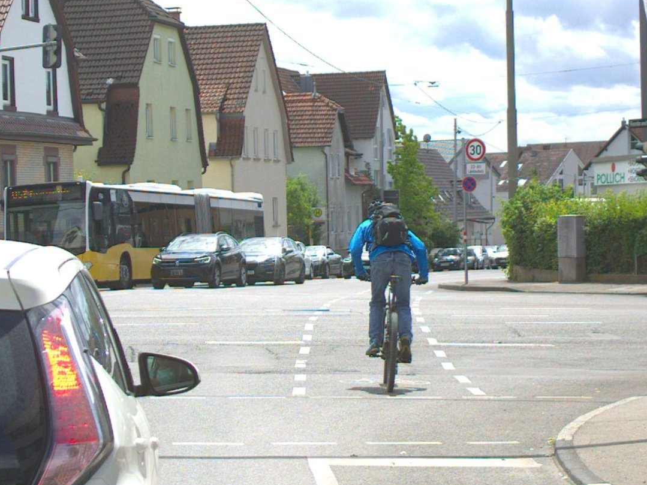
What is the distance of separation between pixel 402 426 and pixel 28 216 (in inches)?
1541

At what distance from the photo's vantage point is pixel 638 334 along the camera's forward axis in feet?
93.9

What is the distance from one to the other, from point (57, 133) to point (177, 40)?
15116 millimetres

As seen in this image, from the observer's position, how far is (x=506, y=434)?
15.4 meters

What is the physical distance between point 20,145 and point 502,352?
39.3 meters

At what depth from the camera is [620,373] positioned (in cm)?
2263

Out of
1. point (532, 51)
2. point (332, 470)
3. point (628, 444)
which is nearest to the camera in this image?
point (332, 470)

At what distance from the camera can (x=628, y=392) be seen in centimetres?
1975

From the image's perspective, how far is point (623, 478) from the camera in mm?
12424

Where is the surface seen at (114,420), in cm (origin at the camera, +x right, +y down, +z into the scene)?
(-52, 44, 512)

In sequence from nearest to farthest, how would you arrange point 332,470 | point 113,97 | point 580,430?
point 332,470 < point 580,430 < point 113,97

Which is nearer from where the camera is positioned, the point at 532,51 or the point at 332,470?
the point at 332,470

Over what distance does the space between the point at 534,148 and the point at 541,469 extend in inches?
1779

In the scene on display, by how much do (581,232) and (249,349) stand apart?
24968mm

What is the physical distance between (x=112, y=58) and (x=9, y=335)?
236 ft

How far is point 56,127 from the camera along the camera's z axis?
64844 mm

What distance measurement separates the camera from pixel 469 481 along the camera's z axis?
12.6m

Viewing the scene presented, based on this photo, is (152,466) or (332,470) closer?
(152,466)

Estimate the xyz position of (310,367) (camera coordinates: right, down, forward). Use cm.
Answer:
(-14, 135, 2224)

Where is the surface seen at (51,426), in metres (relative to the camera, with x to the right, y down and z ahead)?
(-0.67, 0.45, 5.00)

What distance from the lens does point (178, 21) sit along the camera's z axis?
3075 inches

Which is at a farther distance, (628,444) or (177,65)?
(177,65)

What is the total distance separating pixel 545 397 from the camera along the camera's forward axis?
749 inches
